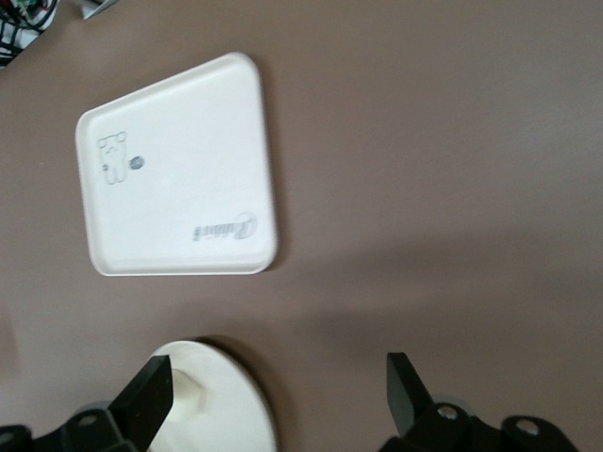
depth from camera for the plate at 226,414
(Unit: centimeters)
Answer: 41 centimeters.
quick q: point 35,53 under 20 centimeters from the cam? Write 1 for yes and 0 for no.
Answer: 0
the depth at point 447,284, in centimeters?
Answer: 29 centimeters.
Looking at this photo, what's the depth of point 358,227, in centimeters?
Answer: 33 centimeters.
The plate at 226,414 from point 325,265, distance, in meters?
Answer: 0.22 meters.
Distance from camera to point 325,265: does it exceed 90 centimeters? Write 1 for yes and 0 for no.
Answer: 0
